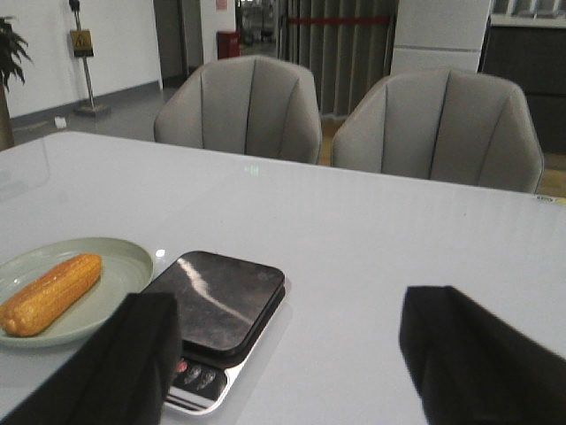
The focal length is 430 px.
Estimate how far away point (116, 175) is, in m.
0.886
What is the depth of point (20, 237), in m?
0.662
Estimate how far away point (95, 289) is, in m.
0.529
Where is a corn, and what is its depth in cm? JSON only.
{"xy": [32, 309], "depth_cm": 44.8}
